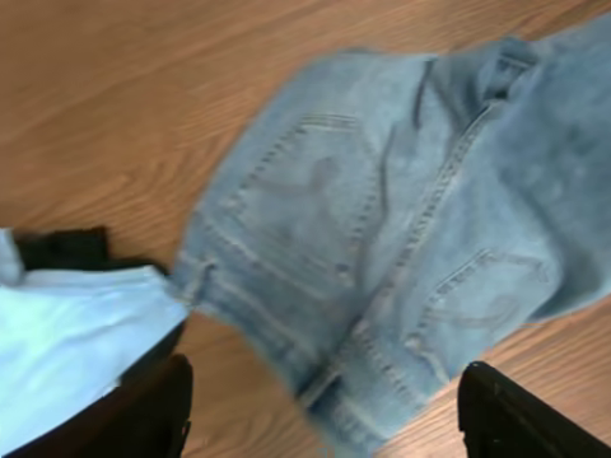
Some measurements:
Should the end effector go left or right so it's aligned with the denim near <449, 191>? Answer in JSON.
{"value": "right"}

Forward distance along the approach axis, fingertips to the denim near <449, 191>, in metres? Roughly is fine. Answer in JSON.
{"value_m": 0.32}

